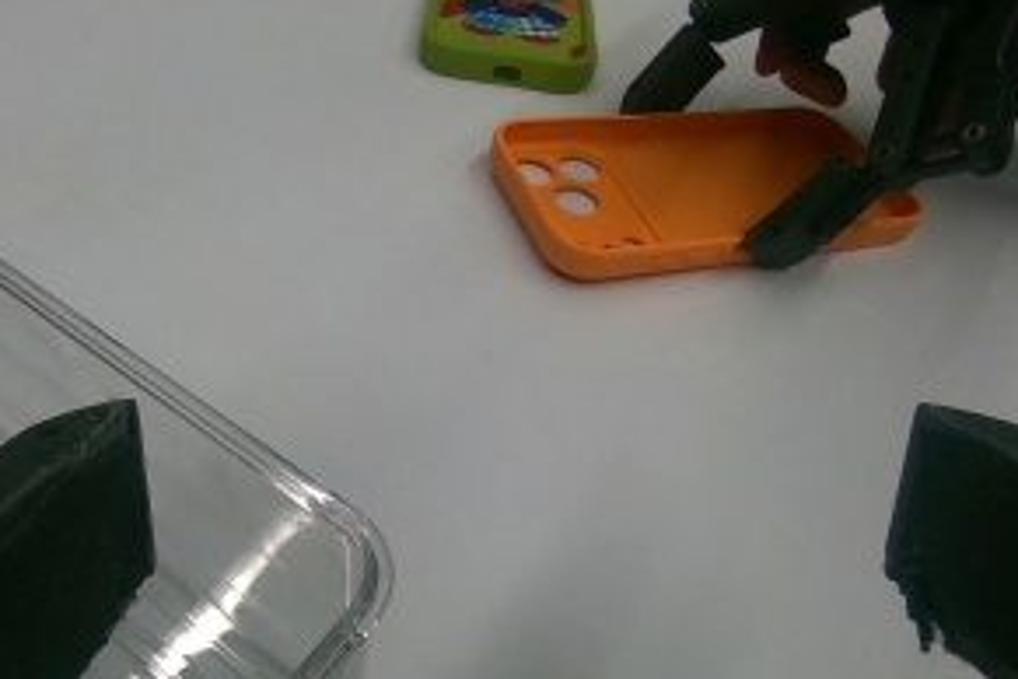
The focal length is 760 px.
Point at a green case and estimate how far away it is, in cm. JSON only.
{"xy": [509, 19], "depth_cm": 33.5}
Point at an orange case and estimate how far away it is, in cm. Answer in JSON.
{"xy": [645, 194], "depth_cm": 27.6}
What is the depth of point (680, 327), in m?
0.237
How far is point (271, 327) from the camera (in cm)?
21.7
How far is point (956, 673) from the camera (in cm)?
17.5
